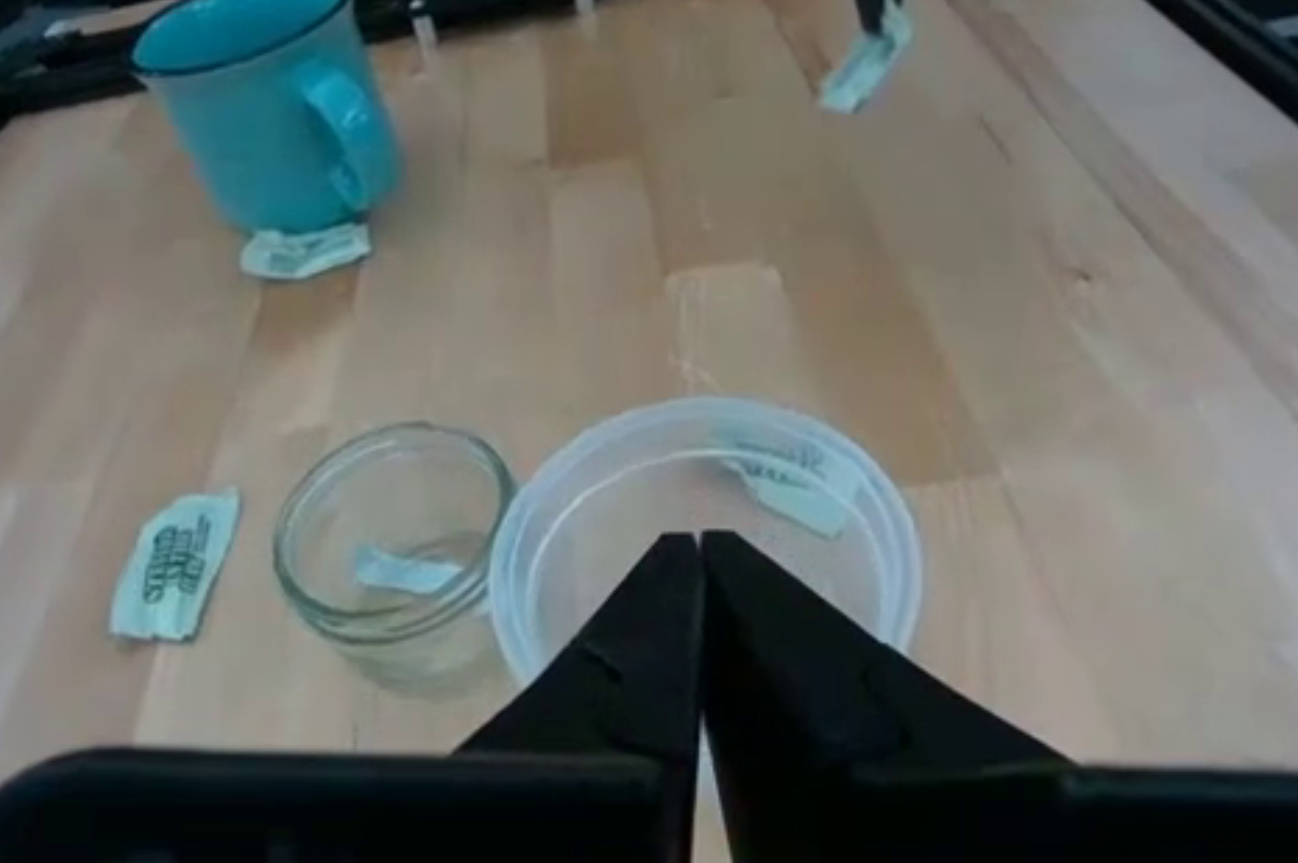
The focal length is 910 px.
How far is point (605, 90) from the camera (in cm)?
50.9
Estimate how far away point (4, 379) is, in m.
0.415
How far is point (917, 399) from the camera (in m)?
0.318
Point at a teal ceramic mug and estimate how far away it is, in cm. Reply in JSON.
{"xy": [254, 70], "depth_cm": 38.6}
